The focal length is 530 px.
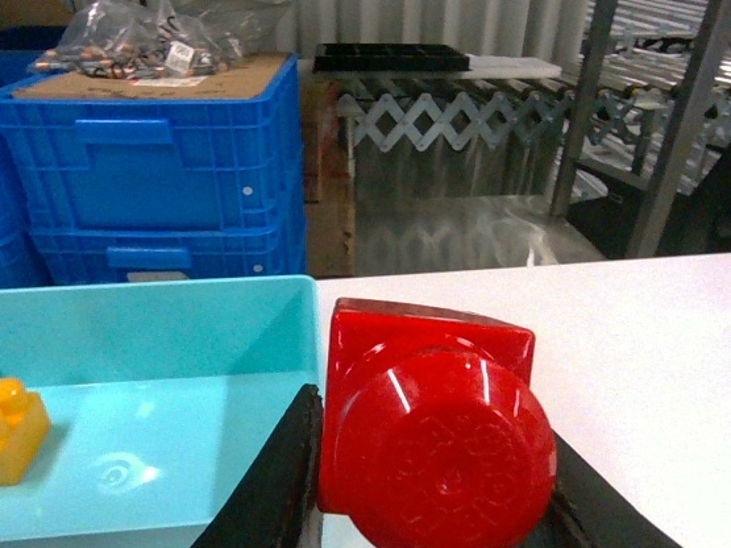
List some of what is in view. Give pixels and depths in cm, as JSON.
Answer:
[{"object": "red block", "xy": [436, 445], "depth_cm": 6.4}]

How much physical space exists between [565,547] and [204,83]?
77.7cm

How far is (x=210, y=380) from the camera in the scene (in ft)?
1.58

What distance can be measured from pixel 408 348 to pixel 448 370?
0.01 meters

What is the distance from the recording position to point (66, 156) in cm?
61.2

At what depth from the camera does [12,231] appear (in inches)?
25.22

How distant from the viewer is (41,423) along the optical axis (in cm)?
40.9

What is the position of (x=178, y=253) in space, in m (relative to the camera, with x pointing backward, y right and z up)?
(-0.658, -0.234, 0.025)

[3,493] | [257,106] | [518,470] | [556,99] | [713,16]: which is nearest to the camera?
[518,470]

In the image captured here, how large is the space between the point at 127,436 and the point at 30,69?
59.7cm

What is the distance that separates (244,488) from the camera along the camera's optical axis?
72 millimetres

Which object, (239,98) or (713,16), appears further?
(713,16)

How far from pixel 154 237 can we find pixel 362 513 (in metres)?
0.65

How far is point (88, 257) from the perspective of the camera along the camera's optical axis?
67.3 centimetres

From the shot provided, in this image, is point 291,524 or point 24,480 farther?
point 24,480

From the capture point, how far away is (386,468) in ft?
0.21

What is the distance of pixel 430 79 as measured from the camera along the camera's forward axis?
1.62 m

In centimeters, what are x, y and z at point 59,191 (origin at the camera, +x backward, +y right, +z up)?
(-63.3, -37.0, 9.9)
